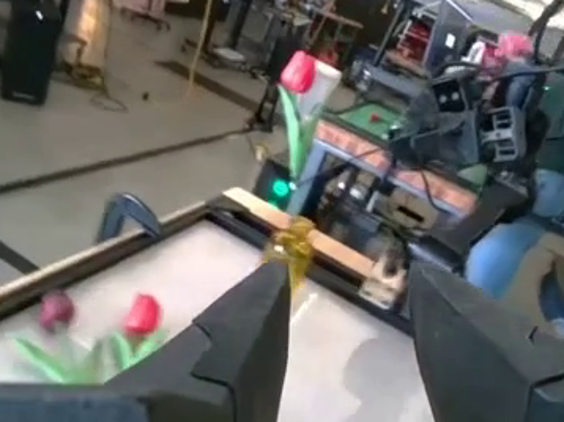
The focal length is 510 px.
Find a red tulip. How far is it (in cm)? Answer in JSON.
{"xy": [142, 320], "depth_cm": 54.1}
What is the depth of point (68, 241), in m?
2.10
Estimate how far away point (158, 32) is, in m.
6.04
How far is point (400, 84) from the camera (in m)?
3.05
